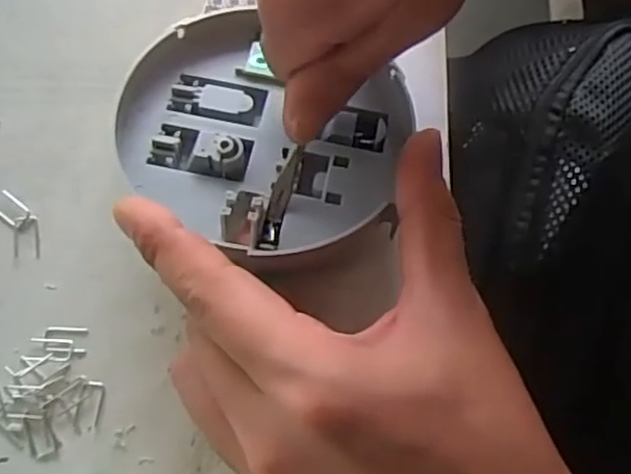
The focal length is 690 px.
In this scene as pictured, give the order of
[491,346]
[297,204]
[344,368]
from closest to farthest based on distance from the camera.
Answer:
[344,368] < [491,346] < [297,204]

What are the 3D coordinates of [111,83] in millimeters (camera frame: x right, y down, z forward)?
(-83, -63, 281)

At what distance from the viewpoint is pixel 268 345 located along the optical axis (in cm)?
18.3

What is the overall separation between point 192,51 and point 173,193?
0.061 m

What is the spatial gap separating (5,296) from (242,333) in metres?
0.120

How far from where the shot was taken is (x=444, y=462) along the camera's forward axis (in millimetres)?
183

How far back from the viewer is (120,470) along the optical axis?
0.242 meters

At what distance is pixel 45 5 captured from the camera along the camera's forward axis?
0.291 meters

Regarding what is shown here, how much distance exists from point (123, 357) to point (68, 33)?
13.7 cm

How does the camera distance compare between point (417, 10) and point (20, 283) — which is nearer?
point (417, 10)

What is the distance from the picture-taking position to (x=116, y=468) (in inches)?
9.55

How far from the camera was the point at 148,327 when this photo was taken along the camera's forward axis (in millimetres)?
256

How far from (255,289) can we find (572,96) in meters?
0.220

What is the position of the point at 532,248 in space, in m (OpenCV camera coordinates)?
(0.103, 0.006, 0.328)

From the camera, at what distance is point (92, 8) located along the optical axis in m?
0.291

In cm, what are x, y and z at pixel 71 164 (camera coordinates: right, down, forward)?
(-9.6, -2.9, 27.3)

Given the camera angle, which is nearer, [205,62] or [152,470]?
[152,470]

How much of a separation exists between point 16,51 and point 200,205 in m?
0.116

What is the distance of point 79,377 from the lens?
0.251 metres

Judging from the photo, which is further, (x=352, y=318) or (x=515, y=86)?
(x=515, y=86)

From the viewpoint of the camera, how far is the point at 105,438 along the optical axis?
0.805 feet

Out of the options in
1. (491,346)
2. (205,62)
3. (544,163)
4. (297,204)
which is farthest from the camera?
(544,163)
